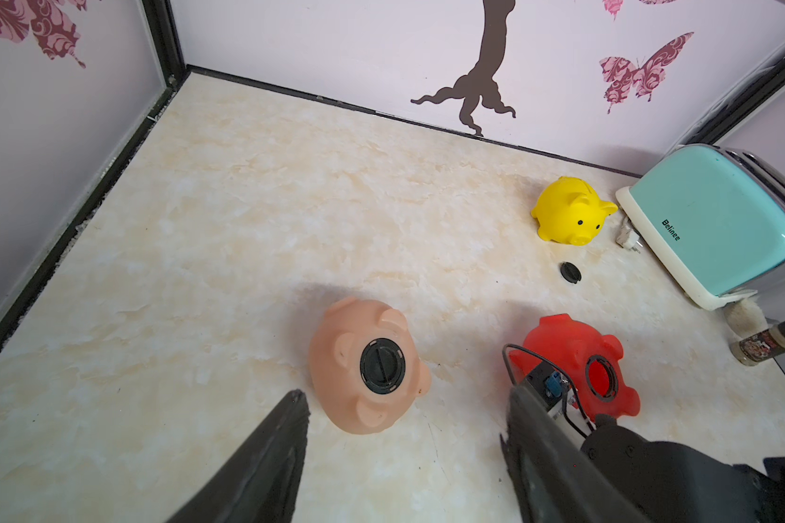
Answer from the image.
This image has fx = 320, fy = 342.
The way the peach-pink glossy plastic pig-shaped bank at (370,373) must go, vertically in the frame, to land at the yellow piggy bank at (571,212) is up.
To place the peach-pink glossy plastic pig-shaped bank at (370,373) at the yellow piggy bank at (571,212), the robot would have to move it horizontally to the right in the image.
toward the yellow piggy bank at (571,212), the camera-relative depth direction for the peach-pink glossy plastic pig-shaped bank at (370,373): farther
